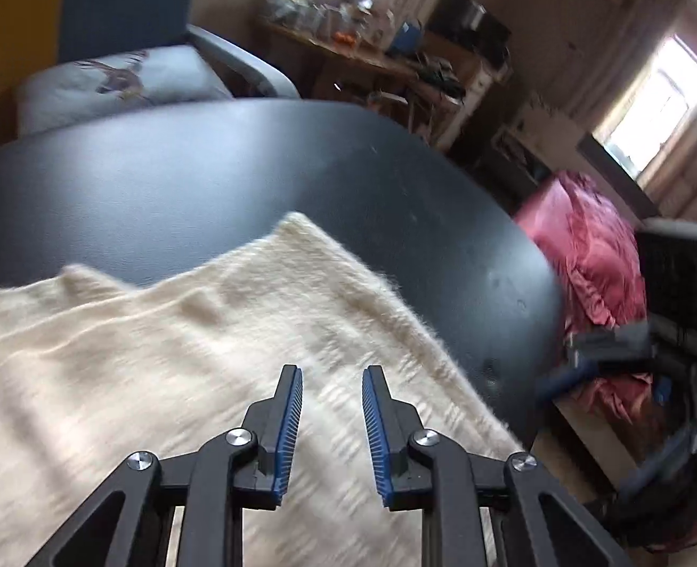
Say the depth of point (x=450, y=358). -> Roughly 25.9 centimeters.
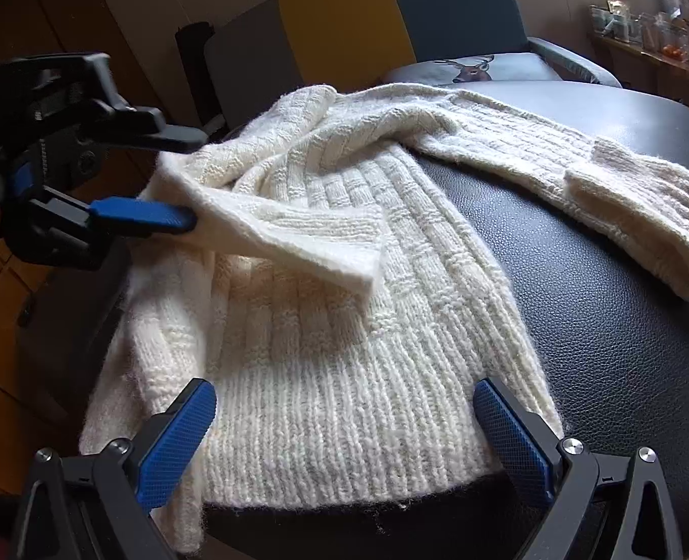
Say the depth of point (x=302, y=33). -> Roughly 79.2 centimeters.
